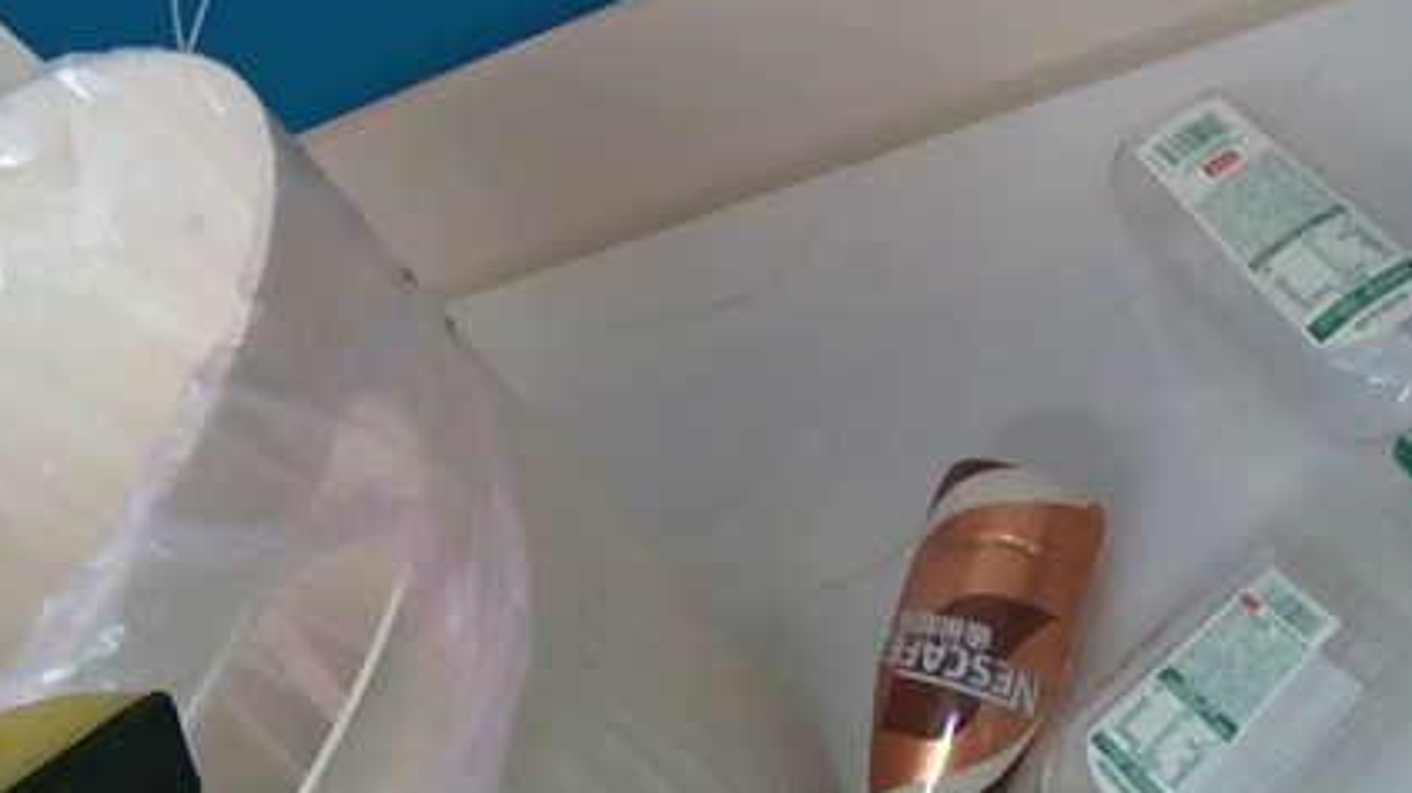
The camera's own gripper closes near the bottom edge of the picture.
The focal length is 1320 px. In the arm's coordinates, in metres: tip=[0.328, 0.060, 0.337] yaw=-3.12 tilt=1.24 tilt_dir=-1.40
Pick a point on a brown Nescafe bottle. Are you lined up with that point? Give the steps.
Brown Nescafe bottle: pixel (988, 620)
Spot straight below the gripper: below the picture
Gap right in the picture: about -0.067 m
Gap up in the picture: about 0.160 m
Picture right, in the arm's axes = (cos(yaw), sin(yaw)) = (cos(-3.12), sin(-3.12)) = (-1.000, -0.022)
Picture up, in the arm's axes = (-sin(yaw), cos(yaw)) = (0.022, -1.000)
Move = gap right * picture right + gap up * picture up = -0.067 * (-1.000, -0.022) + 0.160 * (0.022, -1.000) = (0.071, -0.159) m
Target = tip + move = (0.328, 0.060) + (0.071, -0.159) = (0.399, -0.099) m
Length of the move = sqrt(0.071^2 + (-0.159)^2) = 0.174 m
Lined up (within 0.02 m)? 0.174 >= 0.02, so no
